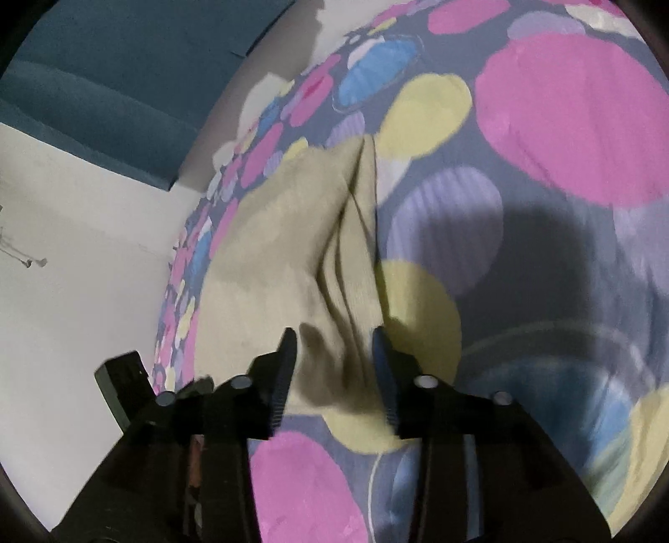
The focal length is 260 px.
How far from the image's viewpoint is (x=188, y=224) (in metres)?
0.951

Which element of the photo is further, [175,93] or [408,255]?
[175,93]

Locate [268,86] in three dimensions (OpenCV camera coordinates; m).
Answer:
(-0.193, -0.540, 0.599)

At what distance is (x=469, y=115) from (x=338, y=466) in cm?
23.8

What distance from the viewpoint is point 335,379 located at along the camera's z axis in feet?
0.439

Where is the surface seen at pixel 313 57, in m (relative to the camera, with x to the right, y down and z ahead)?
(-0.055, -0.587, 0.530)

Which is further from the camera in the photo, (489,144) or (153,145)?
(153,145)

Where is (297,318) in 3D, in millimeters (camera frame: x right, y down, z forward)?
(-22, 30, 155)

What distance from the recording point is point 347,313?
0.148 m

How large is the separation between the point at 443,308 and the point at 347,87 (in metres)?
0.344

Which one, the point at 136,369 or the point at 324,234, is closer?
the point at 324,234

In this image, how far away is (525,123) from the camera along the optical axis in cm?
10.0

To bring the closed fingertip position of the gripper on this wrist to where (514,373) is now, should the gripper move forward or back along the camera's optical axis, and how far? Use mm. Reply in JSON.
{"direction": "back", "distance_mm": 52}

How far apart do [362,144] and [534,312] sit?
196 mm

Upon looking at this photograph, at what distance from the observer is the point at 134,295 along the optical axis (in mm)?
1044

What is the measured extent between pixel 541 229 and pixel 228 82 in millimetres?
745

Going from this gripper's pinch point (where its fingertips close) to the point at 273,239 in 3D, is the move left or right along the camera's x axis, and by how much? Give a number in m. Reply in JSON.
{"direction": "left", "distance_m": 0.050}

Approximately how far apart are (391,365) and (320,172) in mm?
170

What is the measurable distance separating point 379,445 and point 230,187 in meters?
0.626

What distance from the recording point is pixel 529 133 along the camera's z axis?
3.83 inches

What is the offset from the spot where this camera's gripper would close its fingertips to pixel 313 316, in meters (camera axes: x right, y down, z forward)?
(-0.013, -0.009, 0.021)

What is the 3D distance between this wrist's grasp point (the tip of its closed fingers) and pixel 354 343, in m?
0.017

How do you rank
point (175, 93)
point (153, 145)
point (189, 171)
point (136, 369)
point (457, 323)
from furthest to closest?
point (189, 171) > point (153, 145) > point (175, 93) > point (136, 369) > point (457, 323)

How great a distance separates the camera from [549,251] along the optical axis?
0.265 feet

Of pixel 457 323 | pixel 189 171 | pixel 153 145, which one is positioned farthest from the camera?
pixel 189 171

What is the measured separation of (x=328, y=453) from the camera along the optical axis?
0.402 ft

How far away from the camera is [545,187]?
8.7 centimetres
